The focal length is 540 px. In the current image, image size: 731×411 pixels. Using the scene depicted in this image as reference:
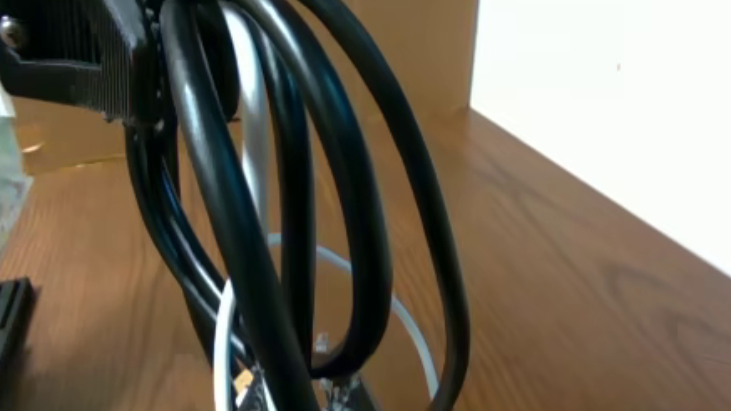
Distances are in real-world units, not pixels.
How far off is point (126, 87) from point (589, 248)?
65.0 centimetres

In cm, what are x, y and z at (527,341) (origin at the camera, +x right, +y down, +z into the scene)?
(15.1, 12.9, 52.9)

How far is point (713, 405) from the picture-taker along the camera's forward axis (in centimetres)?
46.6

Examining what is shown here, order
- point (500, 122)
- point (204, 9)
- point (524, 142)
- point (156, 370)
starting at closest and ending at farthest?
1. point (204, 9)
2. point (156, 370)
3. point (524, 142)
4. point (500, 122)

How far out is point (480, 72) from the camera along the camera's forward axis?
1030 millimetres

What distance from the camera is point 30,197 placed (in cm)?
79.2

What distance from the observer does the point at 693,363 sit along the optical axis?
1.660 ft

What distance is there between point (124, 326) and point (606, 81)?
658 millimetres

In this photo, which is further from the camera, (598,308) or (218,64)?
(598,308)

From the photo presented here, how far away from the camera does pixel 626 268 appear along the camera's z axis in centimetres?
62.9

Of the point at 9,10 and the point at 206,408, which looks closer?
the point at 9,10

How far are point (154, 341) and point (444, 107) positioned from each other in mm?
728

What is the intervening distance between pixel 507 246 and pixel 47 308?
0.535m

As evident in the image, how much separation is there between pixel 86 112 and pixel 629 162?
811mm

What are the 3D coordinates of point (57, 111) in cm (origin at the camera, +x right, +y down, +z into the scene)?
(-50.7, -15.7, 84.4)

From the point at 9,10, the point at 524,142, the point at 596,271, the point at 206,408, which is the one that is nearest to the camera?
the point at 9,10

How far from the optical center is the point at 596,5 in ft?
2.420

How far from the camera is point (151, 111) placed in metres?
0.088

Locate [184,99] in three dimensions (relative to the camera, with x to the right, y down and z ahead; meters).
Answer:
(-0.025, -0.015, 0.073)

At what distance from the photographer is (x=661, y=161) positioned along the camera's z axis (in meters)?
0.679

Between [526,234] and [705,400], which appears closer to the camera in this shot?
[705,400]

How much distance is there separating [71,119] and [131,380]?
1.832 ft

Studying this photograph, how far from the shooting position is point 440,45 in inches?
39.53
